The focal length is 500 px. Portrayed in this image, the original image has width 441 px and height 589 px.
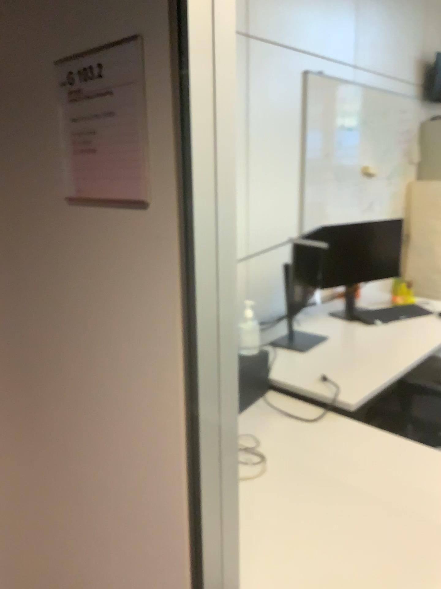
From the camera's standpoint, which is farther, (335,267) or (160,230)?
(335,267)

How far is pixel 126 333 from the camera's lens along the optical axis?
0.79 metres

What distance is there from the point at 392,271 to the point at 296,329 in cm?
62

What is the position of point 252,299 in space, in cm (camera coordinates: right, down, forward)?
(16, 5, 246)

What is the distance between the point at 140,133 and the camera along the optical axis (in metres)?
0.68

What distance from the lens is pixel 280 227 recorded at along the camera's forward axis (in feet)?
8.04

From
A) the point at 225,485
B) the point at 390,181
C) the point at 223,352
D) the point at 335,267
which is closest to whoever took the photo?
the point at 223,352

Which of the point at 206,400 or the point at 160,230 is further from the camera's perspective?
the point at 206,400

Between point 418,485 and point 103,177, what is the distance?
1109 mm

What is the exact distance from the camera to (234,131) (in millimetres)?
703

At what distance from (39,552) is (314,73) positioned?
200cm

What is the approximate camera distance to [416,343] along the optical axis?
2.13m

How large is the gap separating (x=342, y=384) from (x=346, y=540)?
0.79 meters

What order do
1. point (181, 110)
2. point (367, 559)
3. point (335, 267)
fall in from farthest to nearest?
point (335, 267) > point (367, 559) > point (181, 110)

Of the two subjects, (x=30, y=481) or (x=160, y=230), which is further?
(x=30, y=481)

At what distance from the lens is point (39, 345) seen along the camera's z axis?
39.4 inches

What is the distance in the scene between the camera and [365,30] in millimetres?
1971

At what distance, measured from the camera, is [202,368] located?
0.72m

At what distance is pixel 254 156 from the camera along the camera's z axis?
7.84 feet

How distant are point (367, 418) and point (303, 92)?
1426mm

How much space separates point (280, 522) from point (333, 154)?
4.94 feet

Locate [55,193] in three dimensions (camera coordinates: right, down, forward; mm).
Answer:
(-286, -165, 867)

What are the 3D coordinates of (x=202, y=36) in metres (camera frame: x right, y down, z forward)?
(-0.02, -0.31, 0.62)
